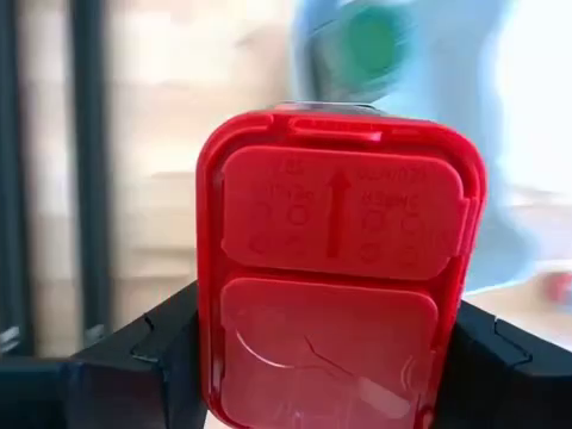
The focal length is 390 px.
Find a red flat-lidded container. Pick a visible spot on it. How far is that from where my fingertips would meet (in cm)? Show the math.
Where the fingertips would meet: at (304, 285), depth ~ 11.0 cm
Red flat-lidded container: at (341, 188), depth ~ 6.5 cm
Forward = object depth - fingertip depth = 6.5 - 11.0 = -4.5 cm
Right of the fingertips ~ 0.2 cm
Down from the fingertips ~ -2.4 cm
Distance = sqrt(forward**2 + right**2 + down**2) = sqrt((-4.5)**2 + 0.2**2 + (-2.4)**2) = 5.1 cm
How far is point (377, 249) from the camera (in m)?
0.068
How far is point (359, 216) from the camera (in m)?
0.066
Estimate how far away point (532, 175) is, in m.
0.331
